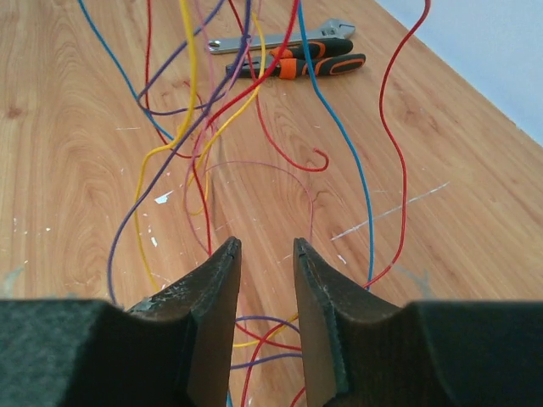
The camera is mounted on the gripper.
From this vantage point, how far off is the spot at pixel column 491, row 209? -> about 343mm
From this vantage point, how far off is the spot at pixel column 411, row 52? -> about 532mm
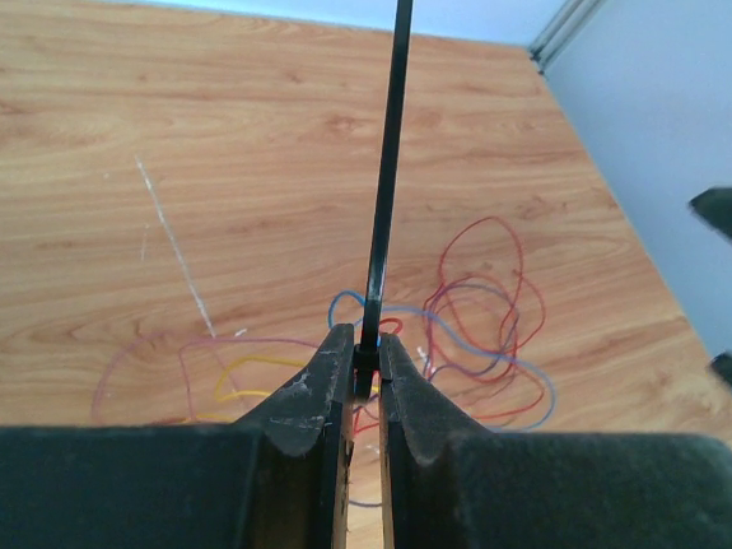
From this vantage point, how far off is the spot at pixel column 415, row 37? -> about 646mm
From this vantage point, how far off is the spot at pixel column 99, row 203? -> about 376mm
